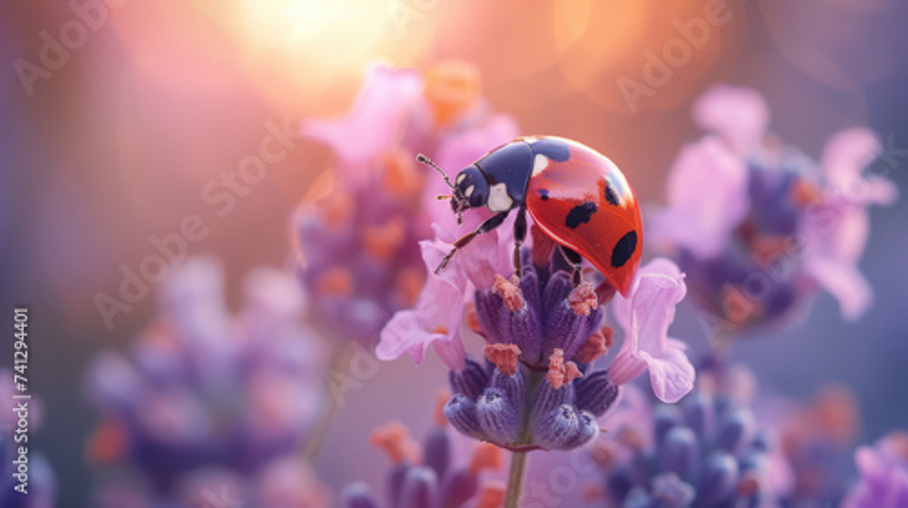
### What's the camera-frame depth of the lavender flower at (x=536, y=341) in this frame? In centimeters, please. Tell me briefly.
5.2 cm or so.

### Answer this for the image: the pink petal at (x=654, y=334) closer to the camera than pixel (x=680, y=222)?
Yes.

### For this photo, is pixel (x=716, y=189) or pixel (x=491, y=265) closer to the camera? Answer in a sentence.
Pixel (x=491, y=265) is nearer.

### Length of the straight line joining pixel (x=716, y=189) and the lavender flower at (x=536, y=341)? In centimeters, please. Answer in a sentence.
They're about 2.5 cm apart.

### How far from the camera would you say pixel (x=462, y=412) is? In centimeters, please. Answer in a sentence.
Pixel (x=462, y=412) sits about 5.1 cm away.

